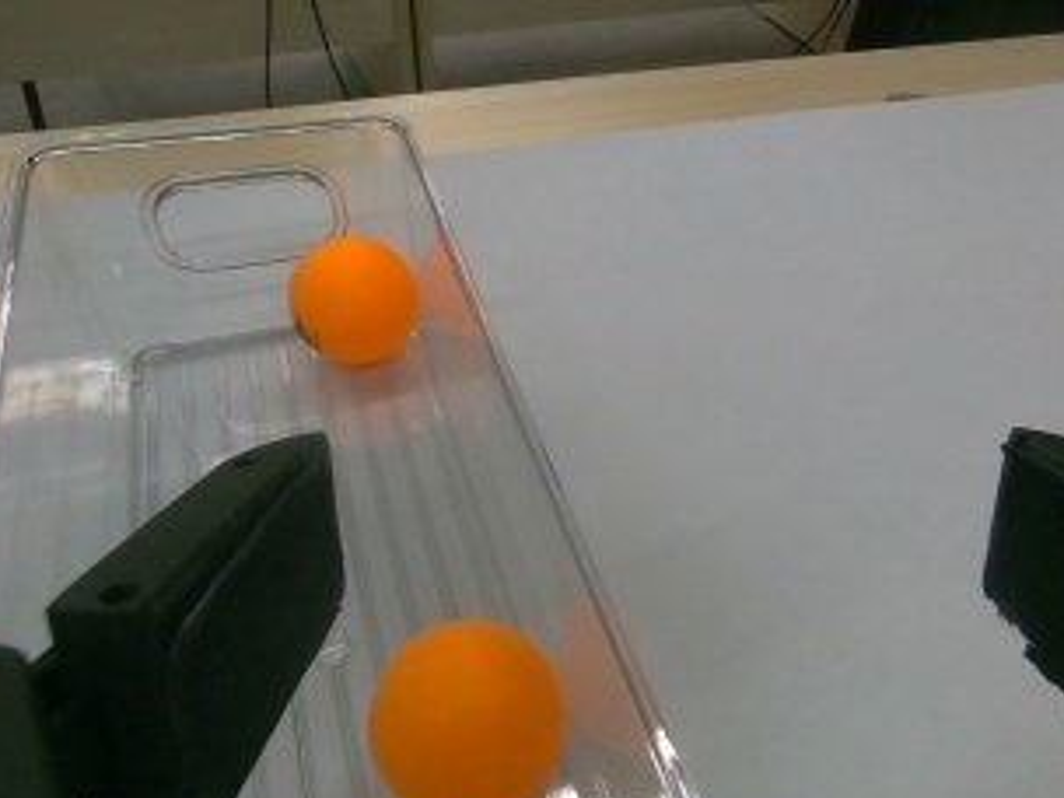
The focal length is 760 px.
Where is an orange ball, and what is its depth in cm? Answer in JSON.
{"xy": [467, 726], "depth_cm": 14.7}
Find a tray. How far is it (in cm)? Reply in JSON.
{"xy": [148, 369], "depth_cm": 24.5}
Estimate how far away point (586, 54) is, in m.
1.593
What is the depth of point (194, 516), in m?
0.073
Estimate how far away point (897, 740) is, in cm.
18.9
